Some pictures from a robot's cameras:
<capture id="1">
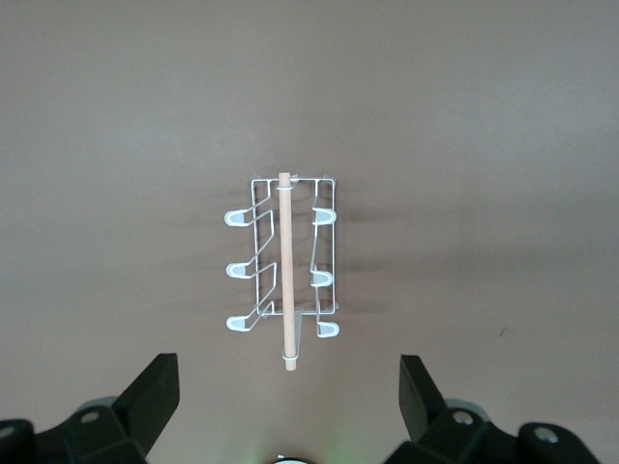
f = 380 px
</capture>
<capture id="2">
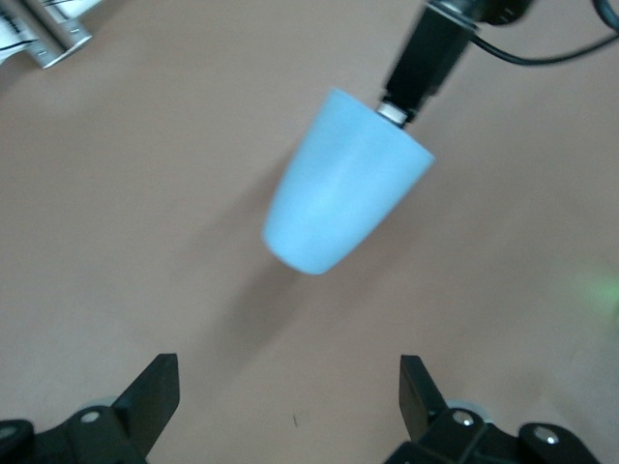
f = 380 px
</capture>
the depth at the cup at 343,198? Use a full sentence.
The camera depth at the cup at 343,198 is 32cm.
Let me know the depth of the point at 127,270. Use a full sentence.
In camera coordinates, the point at 127,270 has a depth of 55cm.
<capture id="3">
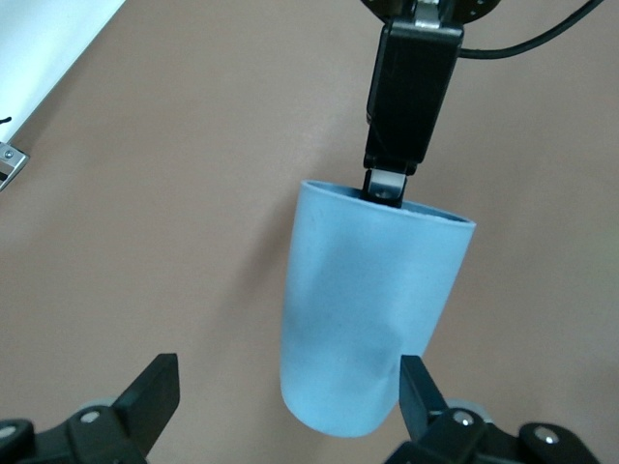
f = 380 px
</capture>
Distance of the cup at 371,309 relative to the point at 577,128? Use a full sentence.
The segment joining the point at 577,128 and the cup at 371,309 has a length of 66cm.
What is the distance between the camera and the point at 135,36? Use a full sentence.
The distance from the camera to the point at 135,36 comes out to 57cm.
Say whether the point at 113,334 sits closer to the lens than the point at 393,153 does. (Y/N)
N
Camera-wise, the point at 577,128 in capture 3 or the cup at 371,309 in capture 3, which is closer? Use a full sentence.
Comparing how far the point at 577,128 in capture 3 and the cup at 371,309 in capture 3 are from the camera, the nearer is the cup at 371,309 in capture 3.
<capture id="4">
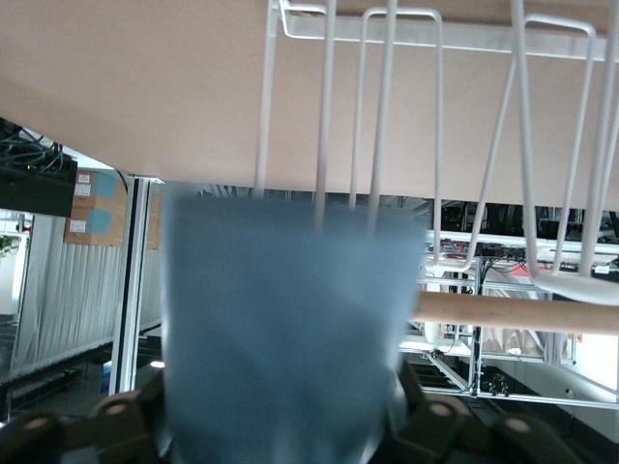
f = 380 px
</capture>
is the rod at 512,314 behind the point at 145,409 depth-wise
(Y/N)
Y
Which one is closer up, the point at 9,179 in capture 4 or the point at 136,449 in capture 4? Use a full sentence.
When the point at 9,179 in capture 4 and the point at 136,449 in capture 4 are compared by distance to the camera, the closer is the point at 136,449 in capture 4.
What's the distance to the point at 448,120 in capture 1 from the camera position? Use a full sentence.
The distance between the lens and the point at 448,120 in capture 1 is 59cm.
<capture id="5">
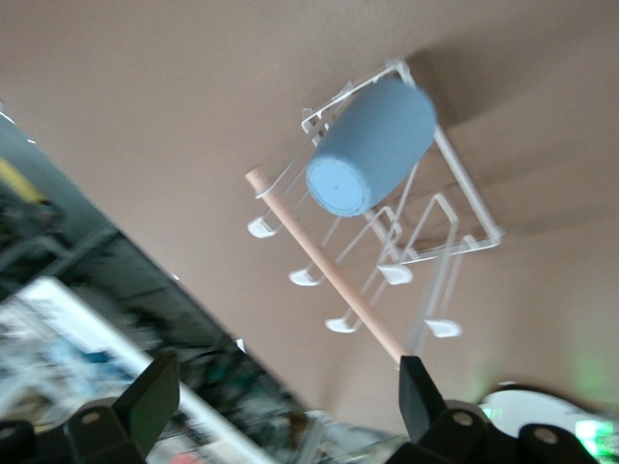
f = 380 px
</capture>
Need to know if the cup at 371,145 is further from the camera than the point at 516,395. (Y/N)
N
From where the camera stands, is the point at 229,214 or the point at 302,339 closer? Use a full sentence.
In the comparison between the point at 229,214 and the point at 302,339, the closer to the camera is the point at 229,214.
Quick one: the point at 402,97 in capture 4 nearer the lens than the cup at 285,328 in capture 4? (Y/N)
N
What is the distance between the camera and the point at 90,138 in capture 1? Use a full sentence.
From the lens, the point at 90,138 in capture 1 is about 60cm away.
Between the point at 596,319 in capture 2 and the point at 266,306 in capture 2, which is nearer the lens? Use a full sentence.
Looking at the point at 266,306 in capture 2 and the point at 596,319 in capture 2, the camera sits closer to the point at 266,306 in capture 2.
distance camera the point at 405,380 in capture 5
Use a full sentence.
The picture puts the point at 405,380 in capture 5 at a depth of 14cm.
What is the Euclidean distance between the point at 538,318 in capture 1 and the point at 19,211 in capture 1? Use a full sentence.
Between the point at 538,318 in capture 1 and the point at 19,211 in capture 1, the distance is 90cm.
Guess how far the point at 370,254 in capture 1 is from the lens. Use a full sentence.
The camera depth at the point at 370,254 in capture 1 is 63cm.
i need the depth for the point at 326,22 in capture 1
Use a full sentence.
The distance between the lens and the point at 326,22 in capture 1 is 56cm.
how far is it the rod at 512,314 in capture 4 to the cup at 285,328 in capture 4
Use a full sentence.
The segment joining the rod at 512,314 in capture 4 and the cup at 285,328 in capture 4 has a length of 11cm.
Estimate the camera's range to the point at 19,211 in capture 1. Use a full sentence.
The camera depth at the point at 19,211 in capture 1 is 62cm.
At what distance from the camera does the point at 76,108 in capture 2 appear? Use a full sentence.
From where the picture was taken, the point at 76,108 in capture 2 is about 56cm away.
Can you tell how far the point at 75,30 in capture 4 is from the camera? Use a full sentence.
The distance from the camera to the point at 75,30 in capture 4 is 28cm.
